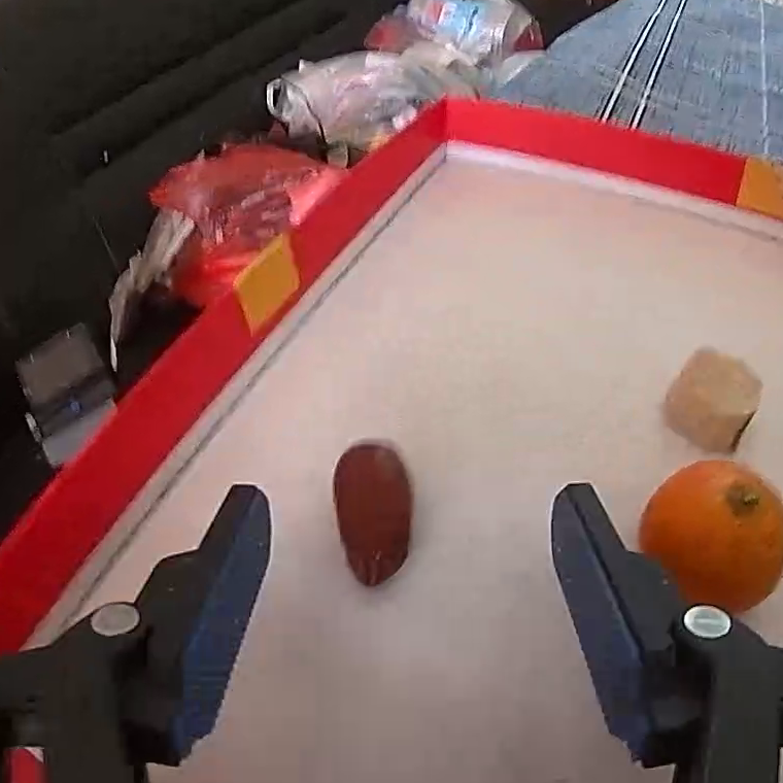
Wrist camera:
Question: If something were placed exactly halfway between the orange near <716, 535> and the dark red date, would it appear to the right of the orange near <716, 535>?
Answer: no

Question: Which of the orange near <716, 535> or the dark red date would come nearer the other if slid leftward in the camera's view?
Answer: the orange

